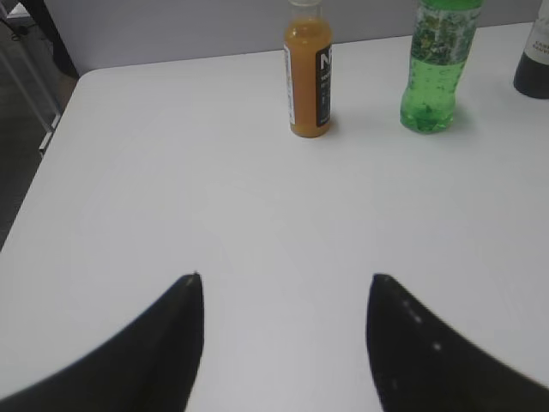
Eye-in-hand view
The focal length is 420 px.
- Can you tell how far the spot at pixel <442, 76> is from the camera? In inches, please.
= 16.4
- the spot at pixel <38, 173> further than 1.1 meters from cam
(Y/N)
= N.
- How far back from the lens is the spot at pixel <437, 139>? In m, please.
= 0.467
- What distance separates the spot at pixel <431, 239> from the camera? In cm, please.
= 37.5
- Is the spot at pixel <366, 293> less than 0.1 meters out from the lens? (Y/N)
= N.
